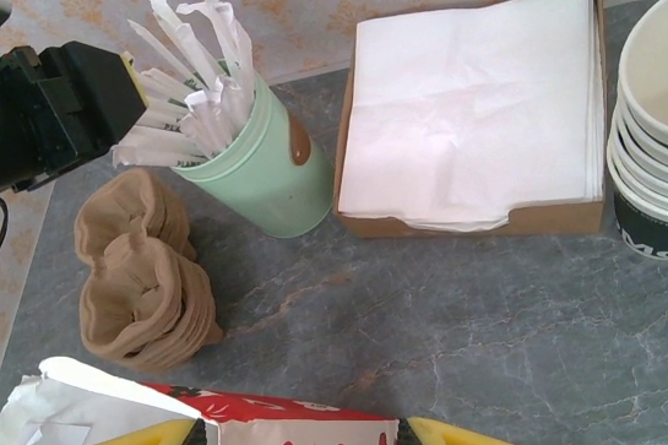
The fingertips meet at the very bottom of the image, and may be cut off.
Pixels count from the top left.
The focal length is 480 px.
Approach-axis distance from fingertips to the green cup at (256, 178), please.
I'd say 12.9 in.
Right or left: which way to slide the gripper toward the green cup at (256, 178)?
Left, judging by the image.
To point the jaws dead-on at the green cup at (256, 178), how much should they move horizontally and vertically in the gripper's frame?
Shift 1.4 in to the left and 1.7 in down.
